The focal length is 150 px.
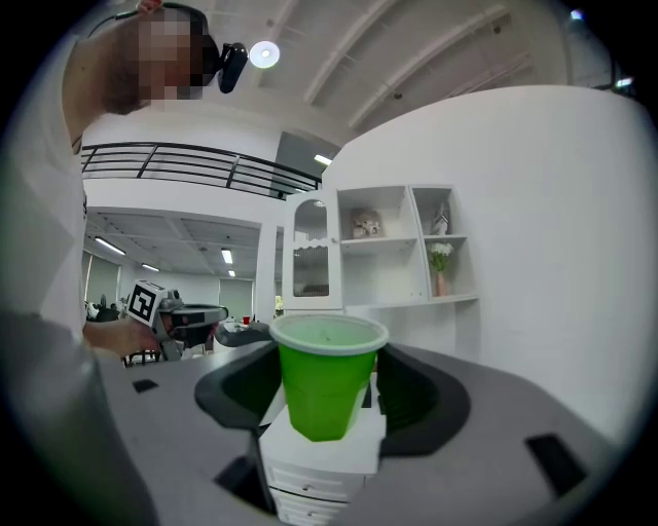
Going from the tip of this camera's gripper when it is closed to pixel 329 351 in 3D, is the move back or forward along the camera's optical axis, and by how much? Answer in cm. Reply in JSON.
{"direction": "back", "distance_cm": 3.2}

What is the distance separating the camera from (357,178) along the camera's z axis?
1659 mm

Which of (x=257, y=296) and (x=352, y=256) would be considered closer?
(x=352, y=256)

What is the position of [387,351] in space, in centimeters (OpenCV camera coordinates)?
(3.6, 5.7, 8.7)

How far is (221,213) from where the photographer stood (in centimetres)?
180.7

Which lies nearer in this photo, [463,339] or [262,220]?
[463,339]

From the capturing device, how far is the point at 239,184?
2.176m

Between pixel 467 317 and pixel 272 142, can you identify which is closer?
pixel 467 317

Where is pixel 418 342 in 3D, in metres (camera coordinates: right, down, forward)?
(0.591, 0.531, 0.884)

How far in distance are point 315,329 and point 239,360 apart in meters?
0.059

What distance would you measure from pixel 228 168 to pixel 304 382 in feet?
10.144

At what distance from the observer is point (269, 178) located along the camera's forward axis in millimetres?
2484

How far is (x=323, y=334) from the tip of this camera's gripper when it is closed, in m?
0.009

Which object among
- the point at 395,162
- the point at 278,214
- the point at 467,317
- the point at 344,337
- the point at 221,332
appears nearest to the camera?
the point at 344,337

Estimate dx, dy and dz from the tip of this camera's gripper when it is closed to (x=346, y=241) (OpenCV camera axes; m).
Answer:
(0.091, -0.158, 0.660)

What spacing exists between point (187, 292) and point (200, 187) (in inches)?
157.12

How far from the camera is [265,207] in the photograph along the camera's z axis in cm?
210.2

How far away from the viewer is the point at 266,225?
6.861 feet

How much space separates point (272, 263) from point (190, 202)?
56.75 inches

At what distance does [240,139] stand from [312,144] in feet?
5.392

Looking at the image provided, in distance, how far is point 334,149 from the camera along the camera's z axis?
328.1 cm

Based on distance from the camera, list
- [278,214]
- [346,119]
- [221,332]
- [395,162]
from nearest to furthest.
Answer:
[221,332] → [395,162] → [278,214] → [346,119]

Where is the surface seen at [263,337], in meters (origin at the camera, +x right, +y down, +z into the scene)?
(-0.521, 0.587, 1.096)

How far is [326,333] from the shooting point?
0.377 ft

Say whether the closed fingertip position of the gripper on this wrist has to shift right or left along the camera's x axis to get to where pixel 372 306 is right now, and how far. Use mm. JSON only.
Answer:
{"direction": "right", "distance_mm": 205}

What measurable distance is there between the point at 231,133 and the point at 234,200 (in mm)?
1762

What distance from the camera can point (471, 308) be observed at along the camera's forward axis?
0.646 metres
